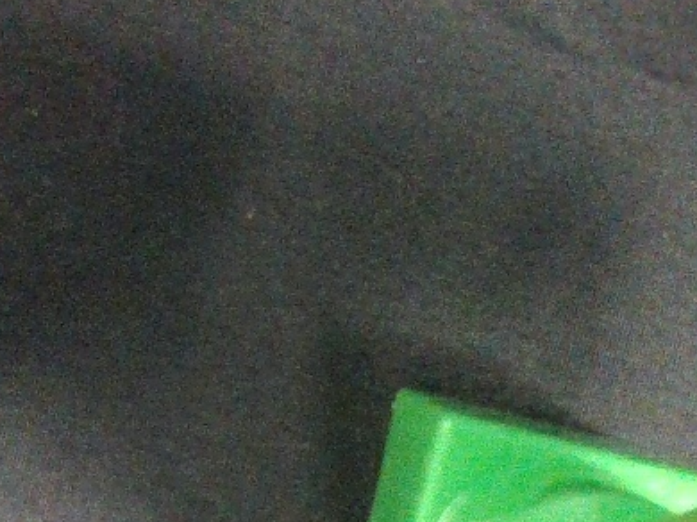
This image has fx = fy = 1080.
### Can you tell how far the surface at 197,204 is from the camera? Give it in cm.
14.9

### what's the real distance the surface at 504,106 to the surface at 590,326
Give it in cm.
3.2

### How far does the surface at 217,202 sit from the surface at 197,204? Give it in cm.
0.3

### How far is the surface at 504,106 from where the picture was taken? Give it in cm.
15.2

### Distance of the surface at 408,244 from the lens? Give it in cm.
15.1

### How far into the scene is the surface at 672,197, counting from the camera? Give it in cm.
15.3

